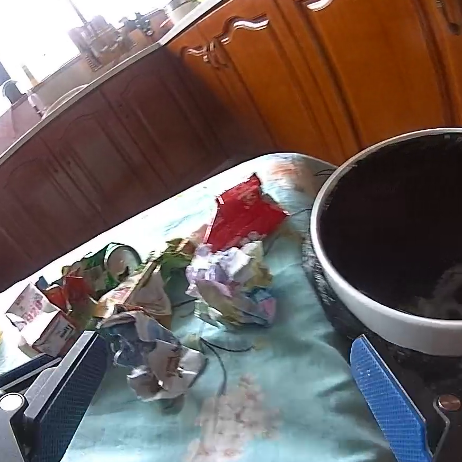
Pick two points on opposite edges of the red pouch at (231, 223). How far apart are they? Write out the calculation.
Real size ≈ 6.6 cm
Opposite edges: (207, 243), (267, 197)
Size in the image = sqrt((267 - 207)^2 + (243 - 197)^2) = 76 px
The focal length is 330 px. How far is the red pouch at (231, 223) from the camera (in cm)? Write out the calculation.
Distance from the camera = focal length * real size / size in the image = 330 * 6.6 / 76 = 28.7 cm
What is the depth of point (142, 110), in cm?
142.3
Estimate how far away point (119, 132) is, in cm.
142.0
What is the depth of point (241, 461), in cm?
15.4
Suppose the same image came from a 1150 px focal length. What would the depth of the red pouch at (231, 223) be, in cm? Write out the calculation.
Distance from the camera = focal length * real size / size in the image = 1150 * 6.6 / 76 = 99.9 cm
